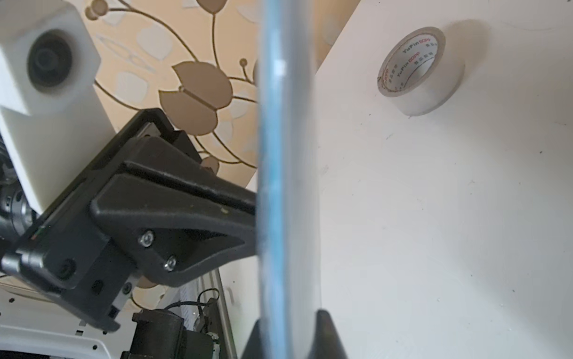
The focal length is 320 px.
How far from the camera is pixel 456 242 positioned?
303 mm

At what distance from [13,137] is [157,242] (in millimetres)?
70

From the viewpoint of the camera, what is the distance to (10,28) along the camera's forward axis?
0.103 m

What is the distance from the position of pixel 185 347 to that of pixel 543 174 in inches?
19.96

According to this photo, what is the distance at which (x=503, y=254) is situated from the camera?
0.269m

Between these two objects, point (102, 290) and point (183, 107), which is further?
point (183, 107)

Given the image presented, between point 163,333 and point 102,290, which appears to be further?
point 163,333

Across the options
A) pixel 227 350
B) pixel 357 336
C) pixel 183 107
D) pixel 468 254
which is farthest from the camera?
pixel 183 107

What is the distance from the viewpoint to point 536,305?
0.241 meters

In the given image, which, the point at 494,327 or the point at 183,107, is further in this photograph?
the point at 183,107

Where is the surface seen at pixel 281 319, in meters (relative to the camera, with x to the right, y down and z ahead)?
(-0.001, 0.030, 0.075)

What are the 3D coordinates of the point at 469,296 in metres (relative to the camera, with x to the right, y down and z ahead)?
(0.156, 0.091, 0.278)

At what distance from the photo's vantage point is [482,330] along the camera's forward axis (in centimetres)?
26.3

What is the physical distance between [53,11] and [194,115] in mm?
606

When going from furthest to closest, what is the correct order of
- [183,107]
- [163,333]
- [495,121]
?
1. [183,107]
2. [163,333]
3. [495,121]

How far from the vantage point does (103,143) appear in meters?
0.166

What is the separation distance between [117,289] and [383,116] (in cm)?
39.8

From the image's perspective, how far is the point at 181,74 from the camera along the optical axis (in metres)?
0.655

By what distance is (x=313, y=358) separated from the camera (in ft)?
0.252

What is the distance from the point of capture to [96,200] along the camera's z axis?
13.9cm

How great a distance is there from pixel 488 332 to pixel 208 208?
249 millimetres

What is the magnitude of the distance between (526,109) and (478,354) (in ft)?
0.677

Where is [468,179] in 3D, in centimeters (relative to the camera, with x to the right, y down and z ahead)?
(18.0, -0.2, 31.5)
